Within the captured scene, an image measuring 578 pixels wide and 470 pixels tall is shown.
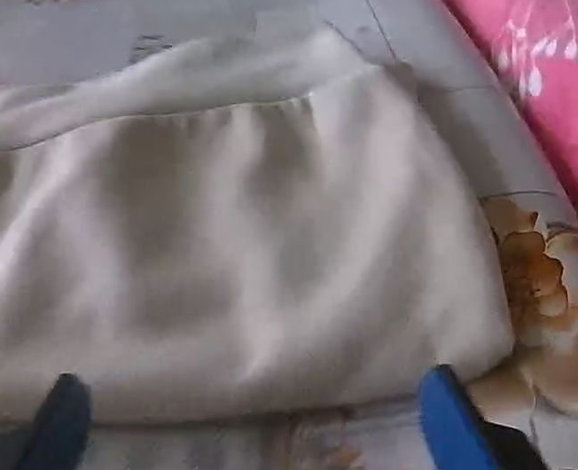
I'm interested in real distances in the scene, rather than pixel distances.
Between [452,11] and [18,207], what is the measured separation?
16.26 inches

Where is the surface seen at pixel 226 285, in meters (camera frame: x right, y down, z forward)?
(-0.023, 0.019, 0.200)

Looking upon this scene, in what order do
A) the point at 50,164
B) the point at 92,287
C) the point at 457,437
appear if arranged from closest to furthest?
the point at 457,437 < the point at 92,287 < the point at 50,164

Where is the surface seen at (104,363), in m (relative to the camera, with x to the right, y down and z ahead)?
(-0.067, 0.046, 0.186)

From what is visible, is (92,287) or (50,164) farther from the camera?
(50,164)

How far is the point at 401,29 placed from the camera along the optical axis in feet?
1.29

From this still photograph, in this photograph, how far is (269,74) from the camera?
31.9 cm

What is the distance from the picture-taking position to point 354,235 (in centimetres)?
21.8

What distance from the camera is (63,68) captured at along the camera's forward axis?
415mm

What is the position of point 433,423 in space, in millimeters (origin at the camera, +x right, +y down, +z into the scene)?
(29, 37, 102)

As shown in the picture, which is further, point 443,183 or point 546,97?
point 546,97

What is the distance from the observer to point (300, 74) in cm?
31.9

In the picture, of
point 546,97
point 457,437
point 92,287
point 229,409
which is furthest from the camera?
point 546,97

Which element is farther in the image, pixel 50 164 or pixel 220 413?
pixel 50 164

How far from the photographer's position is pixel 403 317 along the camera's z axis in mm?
187

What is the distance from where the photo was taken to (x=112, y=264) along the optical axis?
217 mm

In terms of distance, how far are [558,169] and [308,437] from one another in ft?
0.68

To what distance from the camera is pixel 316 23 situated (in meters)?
0.43

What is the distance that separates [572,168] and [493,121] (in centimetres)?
5.3

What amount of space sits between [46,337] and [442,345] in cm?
14.5

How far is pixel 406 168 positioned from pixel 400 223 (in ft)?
0.11

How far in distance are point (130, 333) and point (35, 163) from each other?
4.81 inches

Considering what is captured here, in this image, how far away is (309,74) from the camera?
318mm
